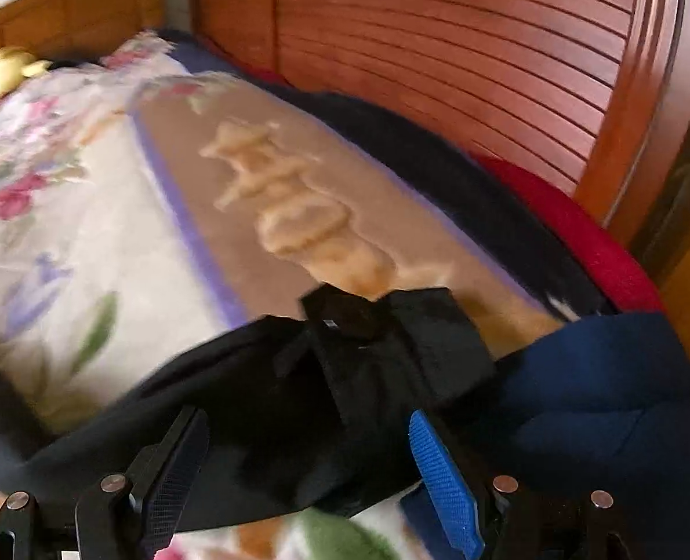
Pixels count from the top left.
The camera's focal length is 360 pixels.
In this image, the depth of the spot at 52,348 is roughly 15.2 centimeters.
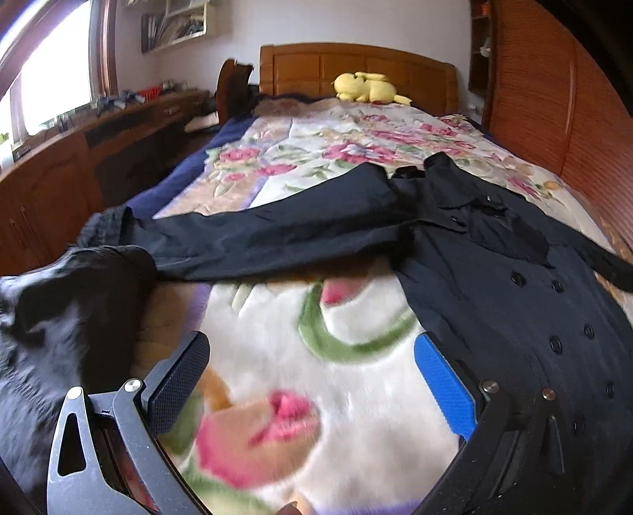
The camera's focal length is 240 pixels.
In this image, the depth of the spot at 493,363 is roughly 14.8 centimeters.
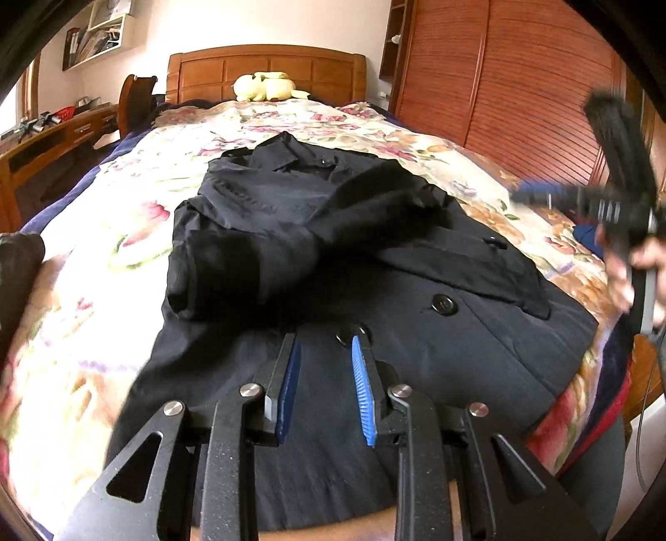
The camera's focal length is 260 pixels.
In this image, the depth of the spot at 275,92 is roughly 124.2 centimeters.
